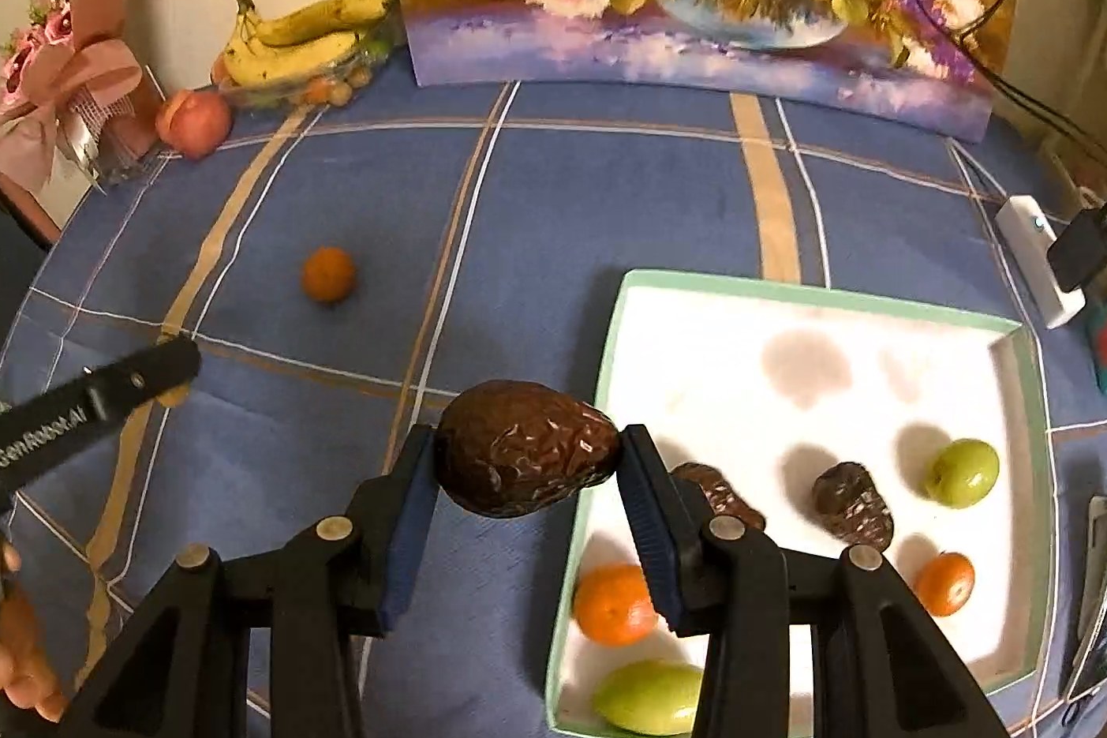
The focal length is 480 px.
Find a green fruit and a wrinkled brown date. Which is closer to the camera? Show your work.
Green fruit: at (651, 698), depth ≈ 14.3 cm
Wrinkled brown date: at (515, 448), depth ≈ 10.1 cm
Comparison: 10.1 < 14.3
Answer: wrinkled brown date
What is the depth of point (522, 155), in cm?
34.8
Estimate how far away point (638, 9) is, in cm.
33.3
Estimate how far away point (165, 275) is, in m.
0.348
